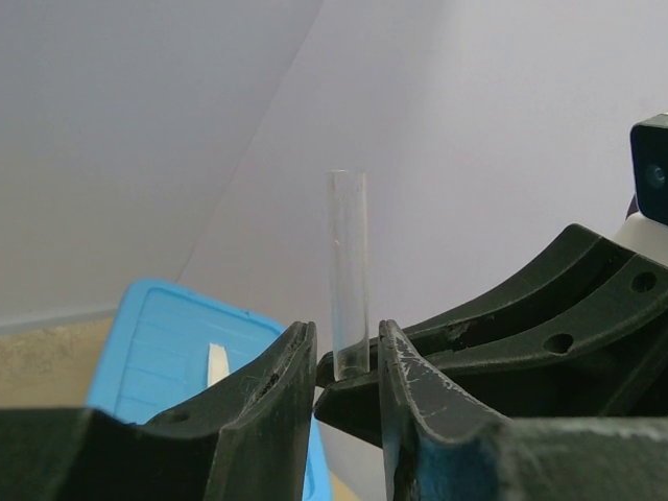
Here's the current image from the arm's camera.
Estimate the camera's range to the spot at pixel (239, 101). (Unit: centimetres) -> 77.9 cm
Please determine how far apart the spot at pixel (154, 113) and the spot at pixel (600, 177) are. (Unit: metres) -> 0.647 m
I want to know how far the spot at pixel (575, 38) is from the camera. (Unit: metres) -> 0.625 m
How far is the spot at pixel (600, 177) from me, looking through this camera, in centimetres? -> 61.5 cm
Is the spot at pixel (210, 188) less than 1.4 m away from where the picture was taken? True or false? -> true
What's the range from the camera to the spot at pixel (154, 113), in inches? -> 26.2 in
